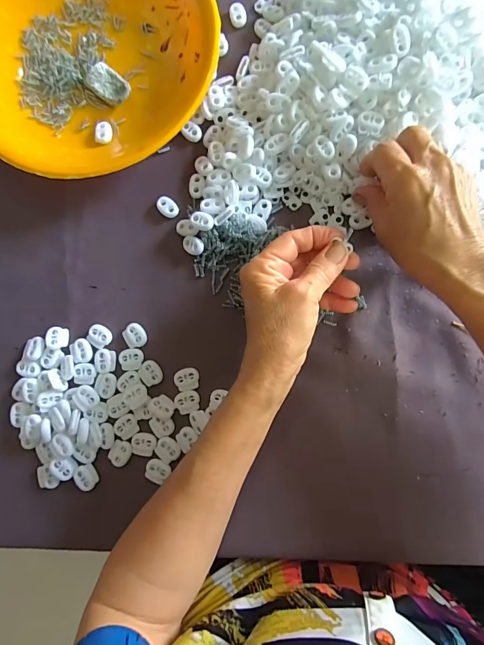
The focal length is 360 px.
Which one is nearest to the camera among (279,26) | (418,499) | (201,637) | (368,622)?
(368,622)

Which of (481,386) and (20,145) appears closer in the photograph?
(481,386)

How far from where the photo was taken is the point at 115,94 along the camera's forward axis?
33.9 centimetres

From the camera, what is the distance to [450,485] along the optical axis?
29.7cm

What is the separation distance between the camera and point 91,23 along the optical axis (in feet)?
1.180

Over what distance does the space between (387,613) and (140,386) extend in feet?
0.773

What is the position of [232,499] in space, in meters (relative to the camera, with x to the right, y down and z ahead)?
(-0.008, 0.138, 0.278)

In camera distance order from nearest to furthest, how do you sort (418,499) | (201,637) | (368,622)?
(368,622) → (201,637) → (418,499)

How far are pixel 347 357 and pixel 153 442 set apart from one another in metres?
0.185

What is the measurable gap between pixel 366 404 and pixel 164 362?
17.9 cm

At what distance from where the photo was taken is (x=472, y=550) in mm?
290

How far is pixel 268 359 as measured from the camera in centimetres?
23.4

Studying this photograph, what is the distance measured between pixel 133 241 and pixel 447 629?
37.8 centimetres

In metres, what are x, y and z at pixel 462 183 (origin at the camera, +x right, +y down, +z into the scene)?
(0.149, -0.095, 0.242)

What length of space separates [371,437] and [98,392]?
0.240 m

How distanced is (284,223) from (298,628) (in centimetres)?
29.8

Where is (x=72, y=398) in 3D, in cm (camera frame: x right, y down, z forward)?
(-15.0, 6.8, 31.7)

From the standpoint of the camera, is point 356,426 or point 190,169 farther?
point 190,169

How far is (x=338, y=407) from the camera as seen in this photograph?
1.001ft

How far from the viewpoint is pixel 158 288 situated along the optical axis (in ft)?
1.081

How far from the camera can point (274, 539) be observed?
0.303 metres

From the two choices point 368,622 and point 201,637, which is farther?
point 201,637

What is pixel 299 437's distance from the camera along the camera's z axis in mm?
305
